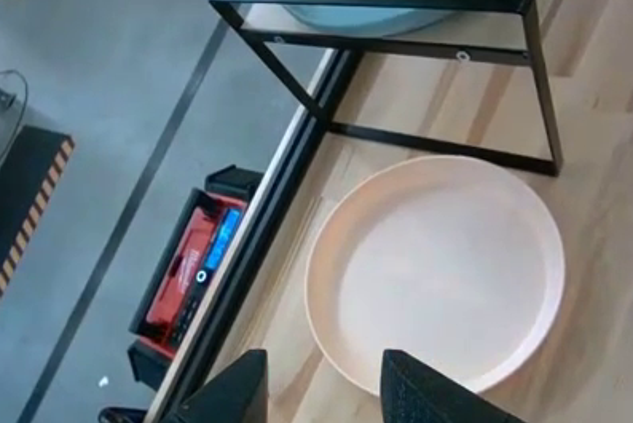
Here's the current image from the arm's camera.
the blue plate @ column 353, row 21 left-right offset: right 1.1 in
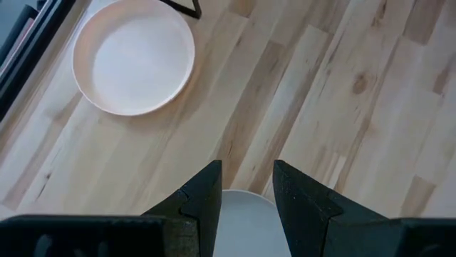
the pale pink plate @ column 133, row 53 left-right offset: left 6.4 in
